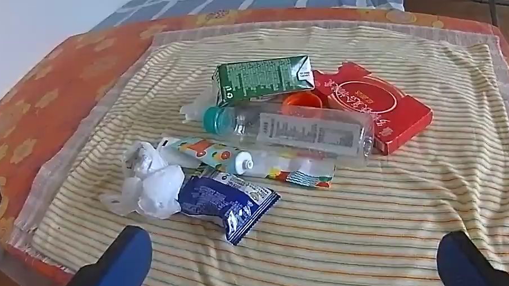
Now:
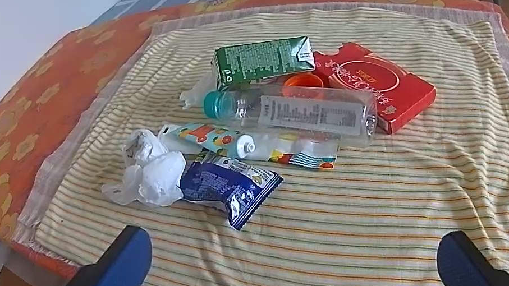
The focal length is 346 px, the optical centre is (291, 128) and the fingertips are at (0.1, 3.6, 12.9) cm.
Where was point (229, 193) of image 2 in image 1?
[227, 208]
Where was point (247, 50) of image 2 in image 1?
[249, 67]
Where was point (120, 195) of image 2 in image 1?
[118, 205]
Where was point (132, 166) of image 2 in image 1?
[131, 178]
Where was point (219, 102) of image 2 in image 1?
[218, 118]
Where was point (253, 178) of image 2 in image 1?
[250, 195]
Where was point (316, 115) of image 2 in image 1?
[314, 134]
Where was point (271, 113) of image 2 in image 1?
[270, 131]
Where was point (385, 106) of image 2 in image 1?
[382, 128]
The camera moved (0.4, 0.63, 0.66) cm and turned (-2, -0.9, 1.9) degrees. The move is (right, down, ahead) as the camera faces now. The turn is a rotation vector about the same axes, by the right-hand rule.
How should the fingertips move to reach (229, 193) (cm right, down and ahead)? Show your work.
Same point in image 1: (227, 208)
Lens distortion: small
Without the rotation = (227, 208) rotated by (2, 0.9, -1.9) degrees = (236, 197)
Shift in x = 236 - 229 = 7 px, too small to triangulate
Estimated depth: about 29.5 cm
Right of the camera = (x - centre x) * depth / focal length = (229 - 291) * 29.5 / 346 = -5.3 cm
Down from the camera = (y - centre y) * depth / focal length = (193 - 128) * 29.5 / 346 = 5.5 cm
Offset = (right, down, depth) - fingertips = (-5.3, 5.5, 29.5) - (0.1, 3.6, 12.9) = (-5.4, 1.9, 16.6) cm
Is that point where the fingertips would close? no
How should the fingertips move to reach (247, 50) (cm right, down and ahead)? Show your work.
Same point in image 1: (249, 67)
Lens distortion: small
Without the rotation = (249, 67) rotated by (2, 0.9, -1.9) degrees = (252, 56)
Shift in y = 56 - 50 = 6 px, too small to triangulate
Estimated depth: about 36.0 cm
Right of the camera: about -4.7 cm
Down from the camera: about -8.4 cm
Offset = (right, down, depth) - fingertips = (-4.7, -8.4, 36.0) - (0.1, 3.6, 12.9) = (-4.8, -12.0, 23.1) cm
Is that point where the fingertips would close? no
